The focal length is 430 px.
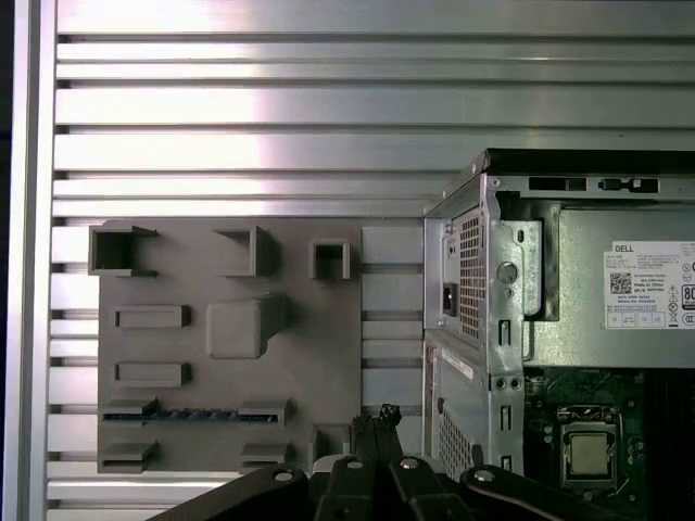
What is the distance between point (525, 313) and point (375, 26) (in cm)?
29.4

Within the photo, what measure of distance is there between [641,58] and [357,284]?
316 mm

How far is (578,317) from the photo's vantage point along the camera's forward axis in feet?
0.671

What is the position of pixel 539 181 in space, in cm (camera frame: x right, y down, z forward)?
(8.8, -3.8, 19.7)

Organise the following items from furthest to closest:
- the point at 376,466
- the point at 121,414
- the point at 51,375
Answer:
the point at 51,375, the point at 121,414, the point at 376,466

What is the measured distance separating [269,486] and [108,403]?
0.303 meters

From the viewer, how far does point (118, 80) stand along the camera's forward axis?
0.370 metres

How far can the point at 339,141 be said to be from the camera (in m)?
0.366

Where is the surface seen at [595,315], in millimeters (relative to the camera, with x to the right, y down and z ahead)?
(119, 24, 205)

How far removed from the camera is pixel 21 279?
0.364 m

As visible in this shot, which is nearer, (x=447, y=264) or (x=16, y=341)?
(x=447, y=264)

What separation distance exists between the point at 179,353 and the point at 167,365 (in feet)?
0.044

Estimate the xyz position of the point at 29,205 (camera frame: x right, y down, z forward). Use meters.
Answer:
(-0.275, -0.052, 0.368)

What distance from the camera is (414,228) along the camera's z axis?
1.195ft

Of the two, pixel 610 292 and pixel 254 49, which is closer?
pixel 610 292

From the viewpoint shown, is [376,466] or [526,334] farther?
[526,334]

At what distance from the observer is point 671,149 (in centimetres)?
36.7

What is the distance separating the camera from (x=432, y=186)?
0.365 meters

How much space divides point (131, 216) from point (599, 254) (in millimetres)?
348

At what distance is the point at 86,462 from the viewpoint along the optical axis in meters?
0.358

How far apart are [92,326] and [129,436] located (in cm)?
9.8

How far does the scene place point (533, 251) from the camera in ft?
0.634

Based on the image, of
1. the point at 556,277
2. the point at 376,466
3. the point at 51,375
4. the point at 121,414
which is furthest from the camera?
the point at 51,375
